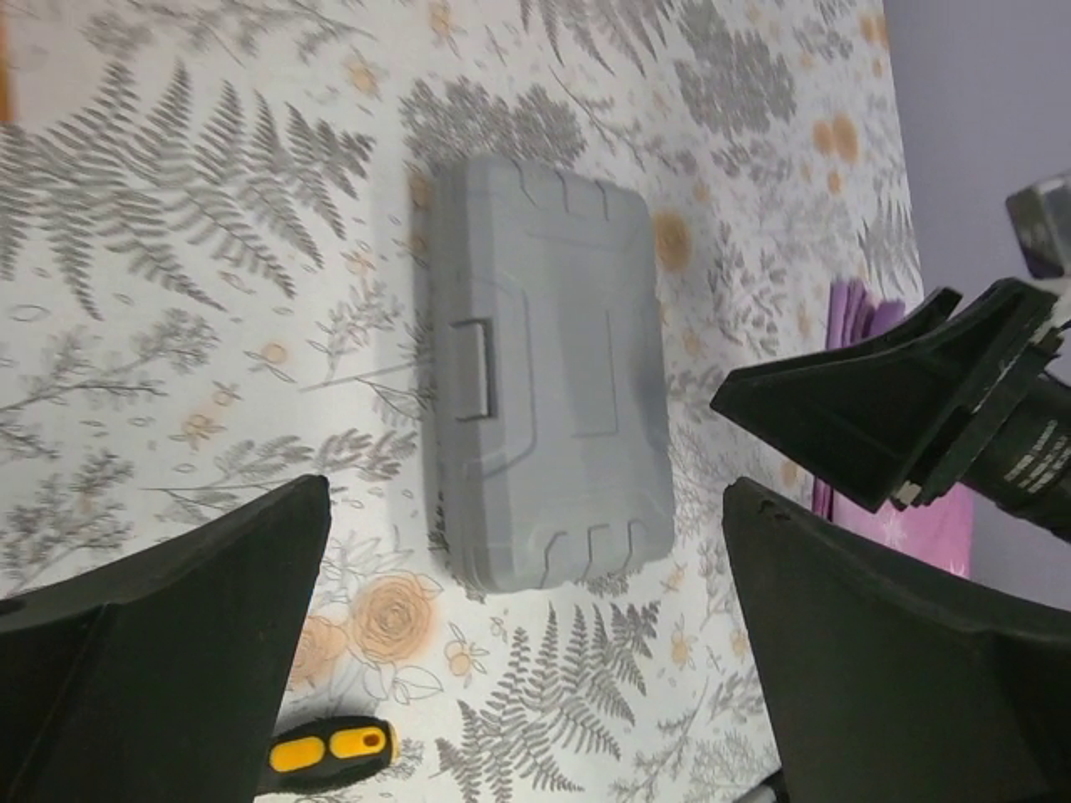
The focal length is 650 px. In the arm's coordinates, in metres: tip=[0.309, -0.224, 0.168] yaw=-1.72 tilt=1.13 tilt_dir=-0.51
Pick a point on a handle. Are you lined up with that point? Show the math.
Handle: pixel (328, 753)
Going straight down, the gripper lands at: (303, 493)
Offset right in the picture ≈ 0.007 m
Offset up in the picture ≈ -0.098 m
Picture right, in the arm's axes = (cos(yaw), sin(yaw)) = (cos(-1.72), sin(-1.72)) = (-0.149, -0.989)
Picture up, in the arm's axes = (-sin(yaw), cos(yaw)) = (0.989, -0.149)
Move = offset right × picture right + offset up × picture up = 0.007 × (-0.149, -0.989) + (-0.098) × (0.989, -0.149) = (-0.098, 0.008) m
New position = tip + move = (0.309, -0.224) + (-0.098, 0.008) = (0.211, -0.216) m
Length of the move = √((-0.098)² + 0.008²) = 0.098 m
Lined up (within 0.02 m)? 0.098 ≥ 0.02, so no
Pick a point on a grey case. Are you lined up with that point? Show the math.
Grey case: pixel (556, 472)
Going straight down, the gripper lands at: (303, 493)
Offset right in the picture ≈ 0.097 m
Offset up in the picture ≈ 0.009 m
Picture right, in the arm's axes = (cos(yaw), sin(yaw)) = (cos(-1.72), sin(-1.72)) = (-0.149, -0.989)
Picture up, in the arm's axes = (-sin(yaw), cos(yaw)) = (0.989, -0.149)
Move = offset right × picture right + offset up × picture up = 0.097 × (-0.149, -0.989) + 0.009 × (0.989, -0.149) = (-0.006, -0.097) m
New position = tip + move = (0.309, -0.224) + (-0.006, -0.097) = (0.303, -0.321) m
Length of the move = √((-0.006)² + (-0.097)²) = 0.097 m
Lined up (within 0.02 m)? 0.097 ≥ 0.02, so no
